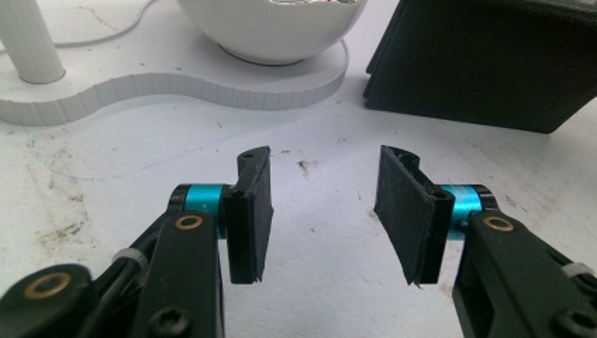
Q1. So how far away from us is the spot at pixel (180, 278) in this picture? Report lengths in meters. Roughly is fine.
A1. Close to 0.06m.

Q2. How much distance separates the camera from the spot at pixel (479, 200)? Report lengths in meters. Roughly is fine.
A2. It's about 0.08m away.

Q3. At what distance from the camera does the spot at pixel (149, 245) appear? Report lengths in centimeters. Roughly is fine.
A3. 7cm or so.

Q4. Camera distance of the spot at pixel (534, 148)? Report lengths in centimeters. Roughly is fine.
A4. I'd estimate 26cm.

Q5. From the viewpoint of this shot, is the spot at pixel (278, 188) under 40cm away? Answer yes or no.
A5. yes

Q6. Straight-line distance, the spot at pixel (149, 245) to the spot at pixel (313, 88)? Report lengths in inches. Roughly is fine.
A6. They're about 7in apart.

